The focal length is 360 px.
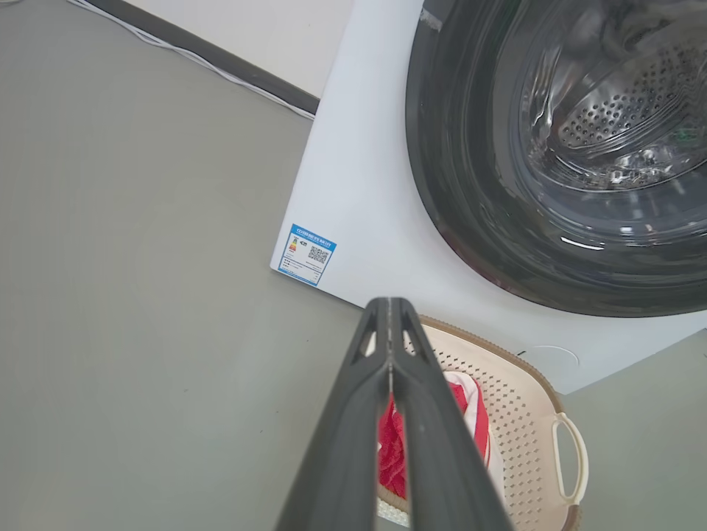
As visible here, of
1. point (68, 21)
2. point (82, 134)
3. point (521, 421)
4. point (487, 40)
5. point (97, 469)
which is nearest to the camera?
point (487, 40)

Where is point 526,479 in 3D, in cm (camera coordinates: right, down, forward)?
(23.1, 28.7, 45.8)

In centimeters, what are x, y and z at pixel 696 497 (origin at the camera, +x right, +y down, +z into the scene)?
(66.1, 45.5, 60.2)

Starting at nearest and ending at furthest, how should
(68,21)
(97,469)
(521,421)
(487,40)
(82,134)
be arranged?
1. (487,40)
2. (97,469)
3. (521,421)
4. (82,134)
5. (68,21)

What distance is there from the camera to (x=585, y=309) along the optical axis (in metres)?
0.438

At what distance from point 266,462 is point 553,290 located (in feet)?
1.374

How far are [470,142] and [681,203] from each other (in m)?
0.253

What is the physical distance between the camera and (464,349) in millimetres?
514

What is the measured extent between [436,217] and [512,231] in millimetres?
94

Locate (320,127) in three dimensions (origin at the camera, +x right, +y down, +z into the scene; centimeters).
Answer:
(-3.7, -15.7, 40.7)

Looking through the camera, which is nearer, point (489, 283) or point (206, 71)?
point (489, 283)

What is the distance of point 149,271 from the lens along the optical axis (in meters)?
0.556

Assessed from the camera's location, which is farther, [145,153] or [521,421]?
[145,153]

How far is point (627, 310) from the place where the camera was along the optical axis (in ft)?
1.357

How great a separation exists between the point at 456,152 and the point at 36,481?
546mm

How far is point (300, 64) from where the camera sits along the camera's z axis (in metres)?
0.898

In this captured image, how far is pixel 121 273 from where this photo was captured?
540 millimetres

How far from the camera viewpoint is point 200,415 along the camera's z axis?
0.464 meters

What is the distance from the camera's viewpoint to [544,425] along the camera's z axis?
47.2cm

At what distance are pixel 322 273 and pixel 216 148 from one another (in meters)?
0.388

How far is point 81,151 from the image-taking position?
25.28 inches

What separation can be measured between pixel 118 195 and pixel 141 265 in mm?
148

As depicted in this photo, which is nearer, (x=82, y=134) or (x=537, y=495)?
(x=537, y=495)
